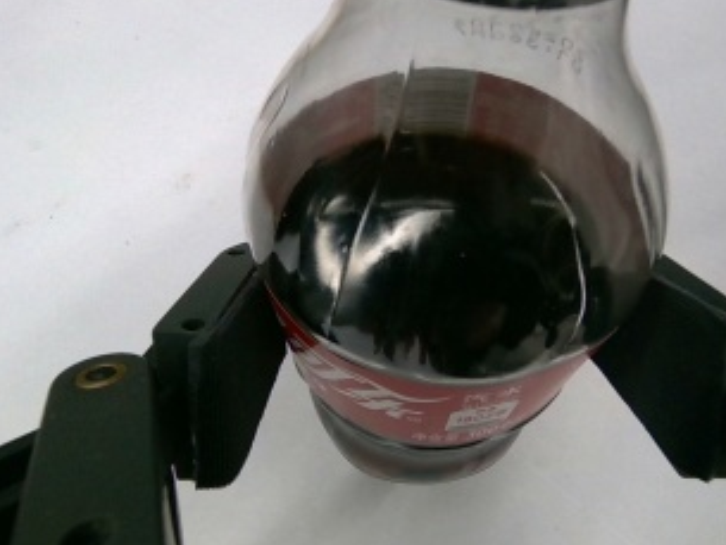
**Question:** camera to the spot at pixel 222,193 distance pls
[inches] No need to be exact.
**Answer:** 10

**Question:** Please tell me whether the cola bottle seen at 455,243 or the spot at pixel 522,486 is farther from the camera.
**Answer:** spot at pixel 522,486

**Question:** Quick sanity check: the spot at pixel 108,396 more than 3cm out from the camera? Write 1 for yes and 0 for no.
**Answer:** 1

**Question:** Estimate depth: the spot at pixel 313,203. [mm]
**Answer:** 73

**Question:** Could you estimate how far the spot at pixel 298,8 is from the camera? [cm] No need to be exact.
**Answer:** 33

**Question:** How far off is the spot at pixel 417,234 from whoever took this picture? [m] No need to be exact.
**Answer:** 0.07

